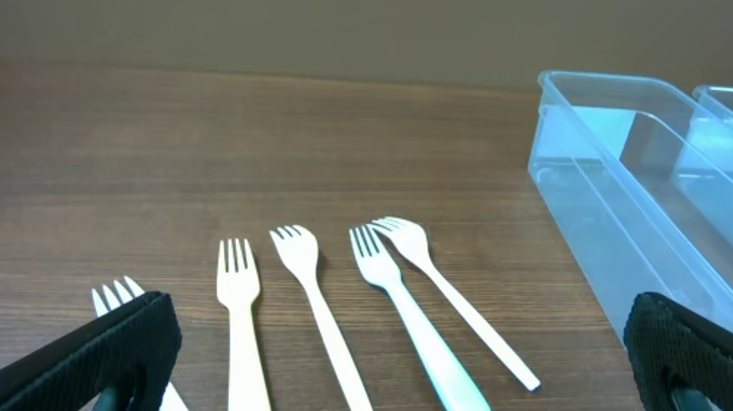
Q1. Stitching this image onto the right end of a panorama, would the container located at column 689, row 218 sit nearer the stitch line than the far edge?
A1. no

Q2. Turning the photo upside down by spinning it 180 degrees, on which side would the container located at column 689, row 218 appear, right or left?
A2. left

